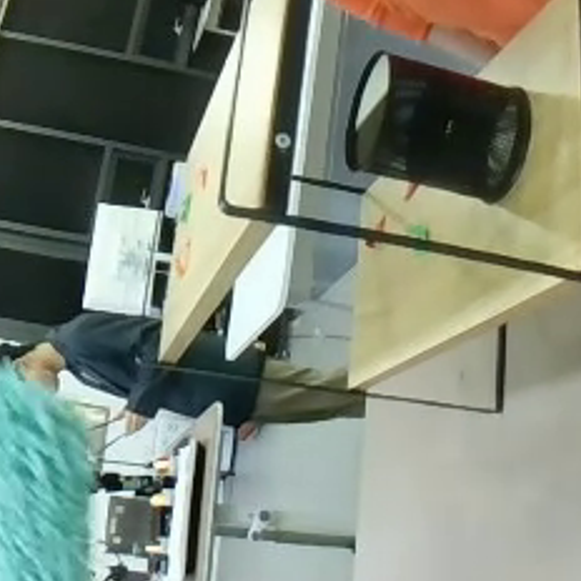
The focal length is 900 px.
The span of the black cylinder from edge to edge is 7.5 centimeters.
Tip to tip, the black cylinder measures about 11.6 centimeters.
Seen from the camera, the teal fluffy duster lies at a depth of 63.1 centimeters.
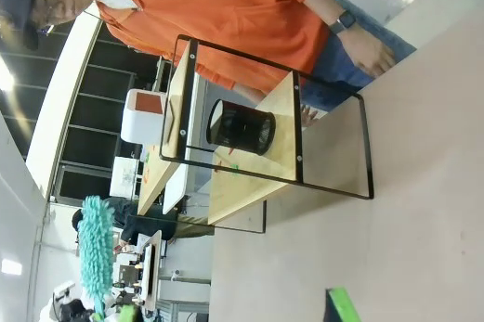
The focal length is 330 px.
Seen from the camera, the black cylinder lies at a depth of 56.0 centimeters.
